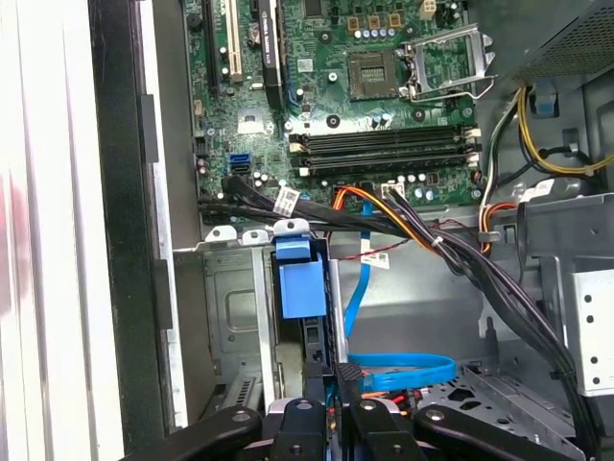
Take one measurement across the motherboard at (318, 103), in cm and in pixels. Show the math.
Actual size: about 24.3 cm
Opposite edges: (192, 103), (472, 103)
Size in pixels = 472 - 192 = 280 px
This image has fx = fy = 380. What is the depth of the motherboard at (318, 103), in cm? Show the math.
Distance from the camera = focal length * actual size / size in pixels = 380 * 24.3 / 280 = 33.0 cm
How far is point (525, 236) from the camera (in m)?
0.26
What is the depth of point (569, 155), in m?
0.34
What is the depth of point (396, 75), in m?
0.33
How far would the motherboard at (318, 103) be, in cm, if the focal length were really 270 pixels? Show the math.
Distance from the camera = focal length * actual size / size in pixels = 270 * 24.3 / 280 = 23.4 cm
